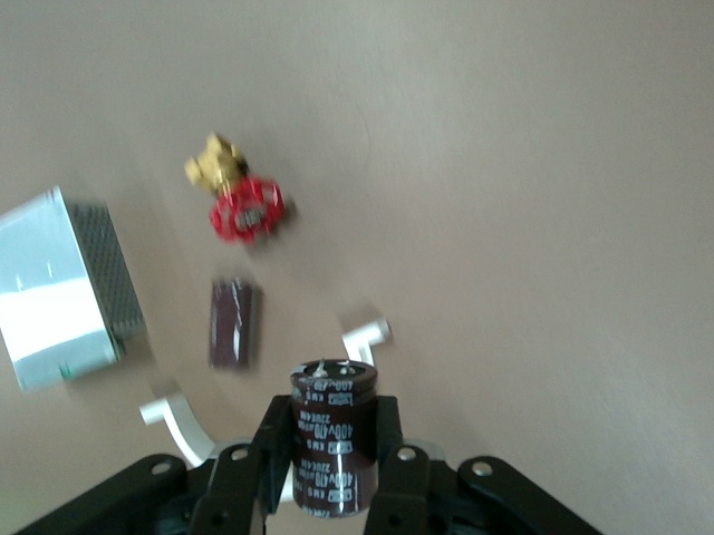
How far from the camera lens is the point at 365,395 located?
0.141 metres

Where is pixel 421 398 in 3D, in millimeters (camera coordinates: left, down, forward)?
(-41, 86, 296)

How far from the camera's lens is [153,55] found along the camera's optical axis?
32.9 cm

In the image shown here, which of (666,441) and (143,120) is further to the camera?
(143,120)

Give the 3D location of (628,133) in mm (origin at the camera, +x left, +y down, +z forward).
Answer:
(-159, -83, 255)

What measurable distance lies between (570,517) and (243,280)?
270mm

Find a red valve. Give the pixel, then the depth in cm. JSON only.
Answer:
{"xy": [248, 207], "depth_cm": 27.6}

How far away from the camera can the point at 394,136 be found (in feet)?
0.947

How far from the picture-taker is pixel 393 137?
0.948 ft

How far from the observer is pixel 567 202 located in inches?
10.45

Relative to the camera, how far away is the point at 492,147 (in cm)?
27.4

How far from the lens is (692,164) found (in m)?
0.248

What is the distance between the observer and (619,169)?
25.7 cm

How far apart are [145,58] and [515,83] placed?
274 millimetres

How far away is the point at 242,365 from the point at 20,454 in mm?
254

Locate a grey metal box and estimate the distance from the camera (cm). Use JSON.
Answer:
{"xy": [66, 292], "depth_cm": 31.6}

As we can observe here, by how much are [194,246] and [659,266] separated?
31.5 centimetres

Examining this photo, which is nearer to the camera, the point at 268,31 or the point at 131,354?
the point at 268,31

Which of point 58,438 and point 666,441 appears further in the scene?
point 58,438

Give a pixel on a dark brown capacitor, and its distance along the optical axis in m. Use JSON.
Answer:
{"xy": [331, 457], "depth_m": 0.138}
